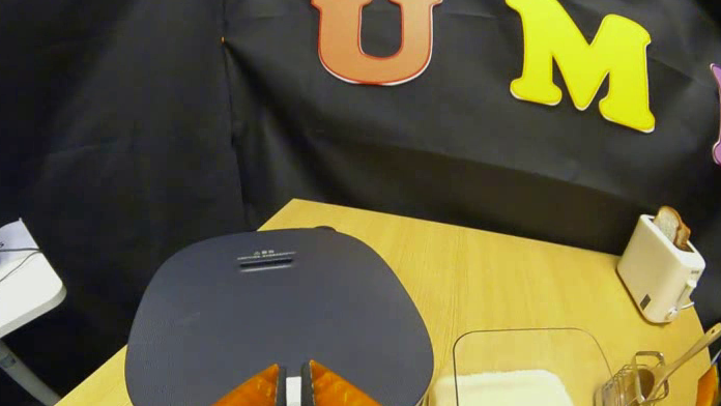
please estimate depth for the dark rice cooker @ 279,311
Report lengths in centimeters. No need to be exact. 20 cm.
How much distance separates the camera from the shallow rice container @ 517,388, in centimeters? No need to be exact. 31 cm.
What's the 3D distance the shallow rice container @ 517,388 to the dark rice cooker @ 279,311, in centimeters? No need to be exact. 33 cm.
